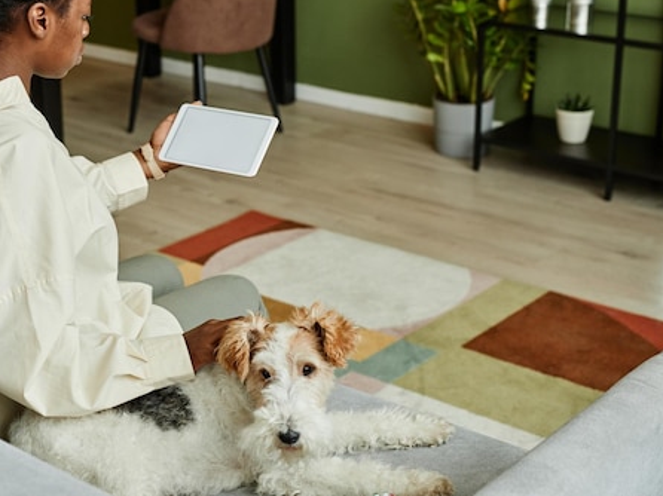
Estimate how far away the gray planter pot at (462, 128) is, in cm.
440.6
